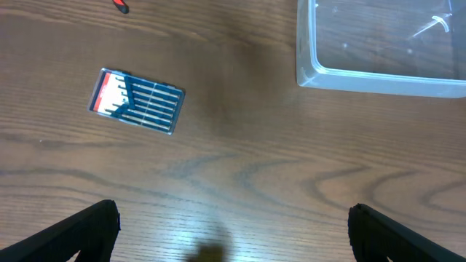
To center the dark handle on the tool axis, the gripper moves 7.1 inches left and 3.1 inches up.
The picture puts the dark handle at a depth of 15.0 inches.
